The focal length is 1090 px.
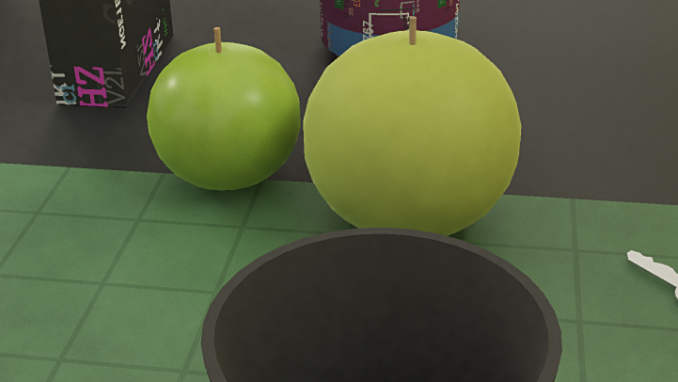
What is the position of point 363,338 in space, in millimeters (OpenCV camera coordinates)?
(7, 41, 303)

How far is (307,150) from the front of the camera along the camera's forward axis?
0.407 meters

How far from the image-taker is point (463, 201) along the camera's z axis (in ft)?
1.277

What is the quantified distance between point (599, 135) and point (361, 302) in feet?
0.763

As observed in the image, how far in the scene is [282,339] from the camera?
0.291m

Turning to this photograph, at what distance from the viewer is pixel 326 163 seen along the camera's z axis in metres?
0.394

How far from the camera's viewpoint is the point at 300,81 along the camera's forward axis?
0.549 metres

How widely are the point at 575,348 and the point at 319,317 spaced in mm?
113

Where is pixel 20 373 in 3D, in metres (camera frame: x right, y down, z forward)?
(-0.106, 0.061, 0.363)

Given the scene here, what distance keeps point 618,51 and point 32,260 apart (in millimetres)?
321

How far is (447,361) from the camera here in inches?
11.76

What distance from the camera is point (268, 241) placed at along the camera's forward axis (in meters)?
0.426

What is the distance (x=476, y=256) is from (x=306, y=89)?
272mm

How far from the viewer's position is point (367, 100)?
0.382m

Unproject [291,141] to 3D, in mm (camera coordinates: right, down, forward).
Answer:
(-19, -20, 445)

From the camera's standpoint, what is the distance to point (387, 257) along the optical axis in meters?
0.293

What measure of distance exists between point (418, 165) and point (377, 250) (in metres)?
0.091
